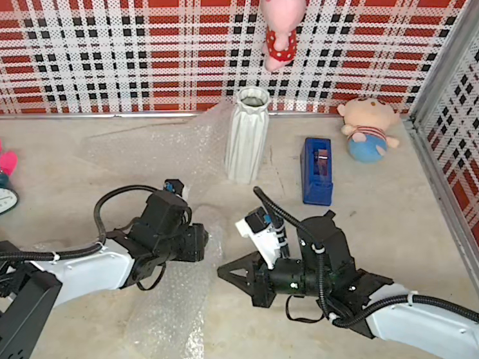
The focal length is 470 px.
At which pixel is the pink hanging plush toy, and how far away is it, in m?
(282, 22), 0.939 m
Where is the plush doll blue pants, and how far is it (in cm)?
(368, 124), 114.5 cm
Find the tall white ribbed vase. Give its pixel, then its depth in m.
(246, 137), 0.978 m
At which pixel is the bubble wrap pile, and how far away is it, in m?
(192, 152), 1.101 m
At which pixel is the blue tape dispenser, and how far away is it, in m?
(318, 187), 1.022 m
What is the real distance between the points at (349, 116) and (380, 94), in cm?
14.5
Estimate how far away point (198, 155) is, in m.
1.092
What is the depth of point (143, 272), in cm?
70.5
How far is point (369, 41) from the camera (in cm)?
112.0
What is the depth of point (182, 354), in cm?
81.2
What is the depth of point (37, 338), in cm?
50.4
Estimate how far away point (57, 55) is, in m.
1.141
